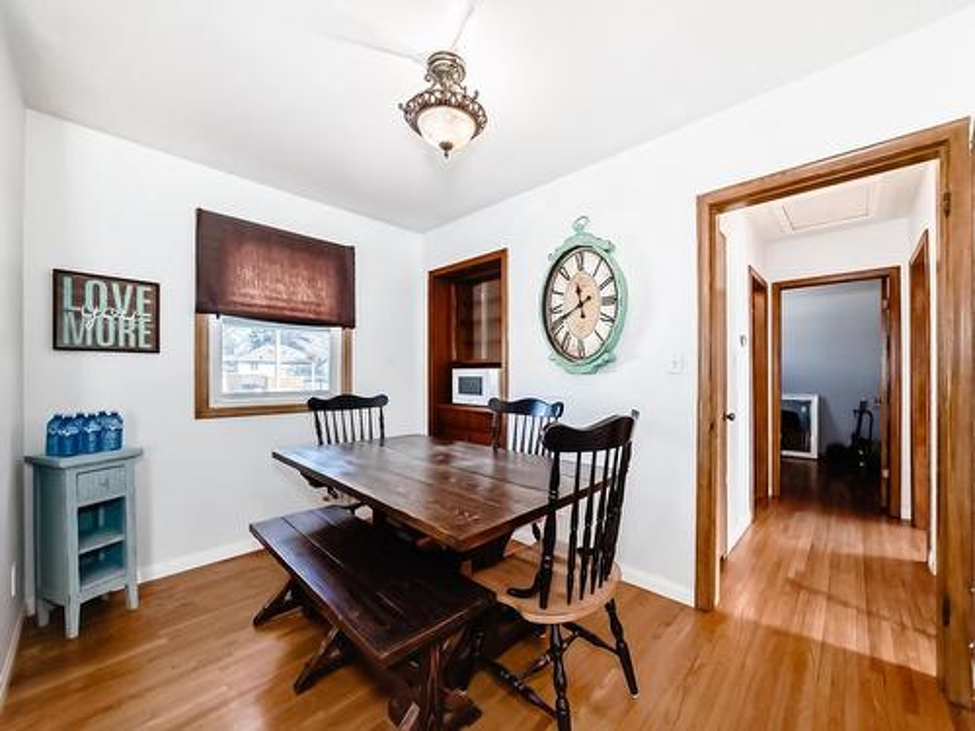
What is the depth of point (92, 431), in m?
1.988
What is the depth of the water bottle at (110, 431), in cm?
206.3
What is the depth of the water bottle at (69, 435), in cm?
192.2
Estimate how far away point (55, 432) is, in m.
1.911
